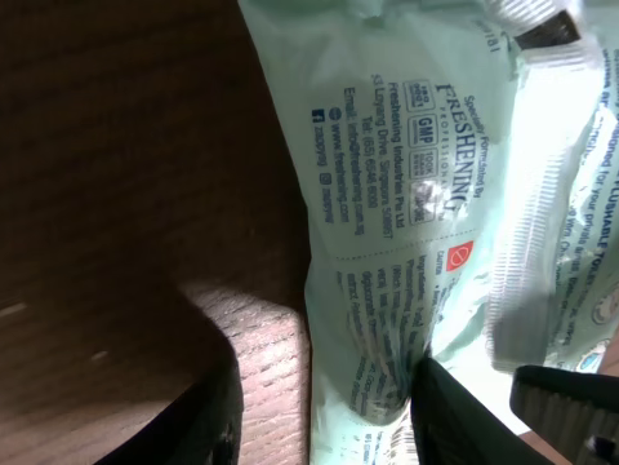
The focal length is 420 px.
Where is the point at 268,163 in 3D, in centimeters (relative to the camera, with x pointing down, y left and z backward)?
(-1.3, 0.8, -8.1)

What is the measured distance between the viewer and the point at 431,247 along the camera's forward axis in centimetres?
7.2

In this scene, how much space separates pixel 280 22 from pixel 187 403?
61 millimetres

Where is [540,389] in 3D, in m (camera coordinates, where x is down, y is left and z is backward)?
(0.030, -0.044, -0.078)

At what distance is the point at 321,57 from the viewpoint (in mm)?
57

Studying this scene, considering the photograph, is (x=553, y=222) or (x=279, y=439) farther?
(x=279, y=439)

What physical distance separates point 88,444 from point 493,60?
0.355 ft

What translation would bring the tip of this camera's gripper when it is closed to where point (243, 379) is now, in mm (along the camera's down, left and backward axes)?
(0, 17, -2)

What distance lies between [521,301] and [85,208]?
0.287ft

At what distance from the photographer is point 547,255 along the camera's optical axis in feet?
0.270

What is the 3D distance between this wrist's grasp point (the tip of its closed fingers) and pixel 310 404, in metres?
0.015

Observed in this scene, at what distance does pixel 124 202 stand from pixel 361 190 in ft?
0.140

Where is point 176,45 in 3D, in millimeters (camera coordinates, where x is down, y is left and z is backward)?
(-31, 22, -70)

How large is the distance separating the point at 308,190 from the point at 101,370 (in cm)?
5.8

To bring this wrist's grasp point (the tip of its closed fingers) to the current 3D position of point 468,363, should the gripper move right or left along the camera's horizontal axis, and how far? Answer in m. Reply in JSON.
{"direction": "right", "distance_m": 0.035}

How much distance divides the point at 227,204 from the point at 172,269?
0.017m

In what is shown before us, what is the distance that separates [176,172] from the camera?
77 millimetres

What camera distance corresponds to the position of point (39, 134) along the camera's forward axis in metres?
0.068

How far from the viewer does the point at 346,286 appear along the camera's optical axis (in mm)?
73

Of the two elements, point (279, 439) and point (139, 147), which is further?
point (279, 439)

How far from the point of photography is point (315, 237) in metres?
0.074

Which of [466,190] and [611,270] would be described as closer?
[466,190]

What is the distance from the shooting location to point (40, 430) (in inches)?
3.40

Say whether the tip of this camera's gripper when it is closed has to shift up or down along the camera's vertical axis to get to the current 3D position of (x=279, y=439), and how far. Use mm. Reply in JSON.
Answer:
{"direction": "down", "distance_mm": 19}

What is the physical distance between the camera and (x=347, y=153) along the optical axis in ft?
0.205
